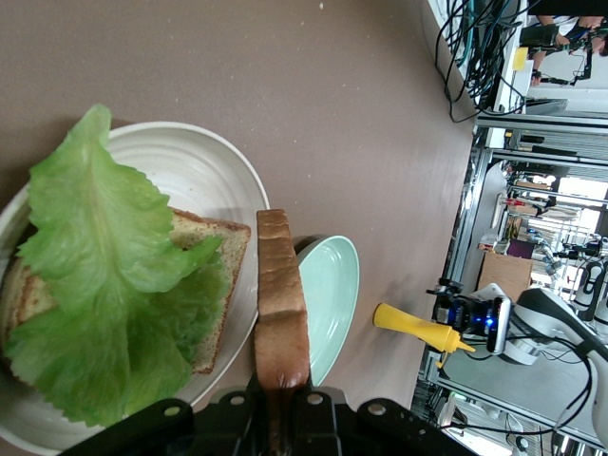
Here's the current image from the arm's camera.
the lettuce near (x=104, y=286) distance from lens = 179 mm.
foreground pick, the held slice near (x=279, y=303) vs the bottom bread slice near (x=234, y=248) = The held slice.
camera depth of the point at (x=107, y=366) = 182 mm.
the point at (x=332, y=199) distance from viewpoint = 444 mm.
